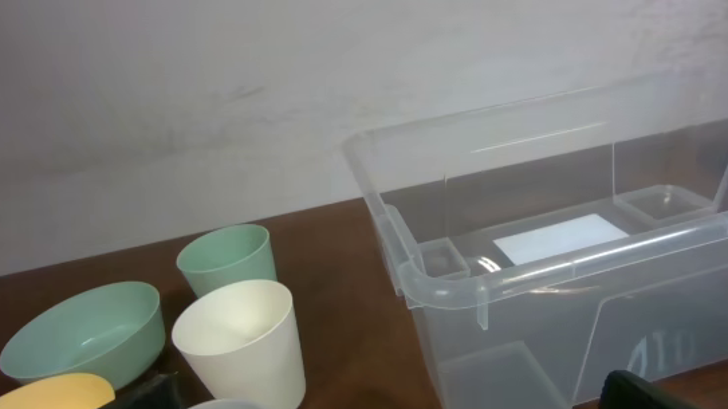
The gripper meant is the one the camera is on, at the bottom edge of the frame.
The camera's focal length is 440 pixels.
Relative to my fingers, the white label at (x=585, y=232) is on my right.
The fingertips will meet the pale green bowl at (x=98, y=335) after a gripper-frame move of 0.286m to the left, 0.191m down and 0.261m forward.
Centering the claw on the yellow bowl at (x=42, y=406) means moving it 0.249m to the left and 0.165m down.
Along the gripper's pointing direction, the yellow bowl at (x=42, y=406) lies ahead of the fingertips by 0.150m.
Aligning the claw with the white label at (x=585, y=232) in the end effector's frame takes 0.198m to the right and 0.119m down.
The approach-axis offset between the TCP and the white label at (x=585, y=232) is 0.343m.
